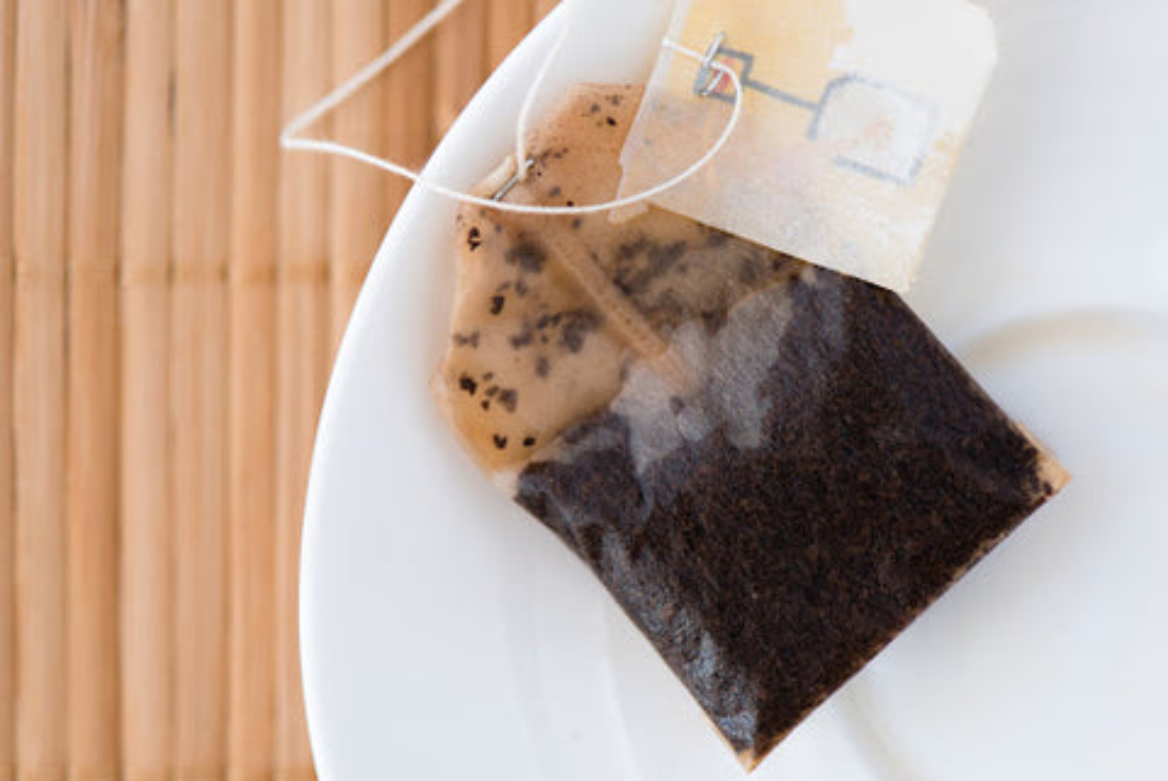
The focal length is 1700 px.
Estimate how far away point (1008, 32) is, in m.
0.173
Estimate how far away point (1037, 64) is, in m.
0.174
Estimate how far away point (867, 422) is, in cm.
16.9
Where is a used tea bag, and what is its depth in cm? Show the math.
Pixel: (723, 431)
Endpoints: (470, 208), (923, 607)
Size in pixels = sqrt((923 - 470)**2 + (607 - 208)**2) = 604 px
Physical size ~ 6.0 cm
Depth = focal length * physical size / size in pixels = 1700 * 6.0 / 604 = 16.9 cm
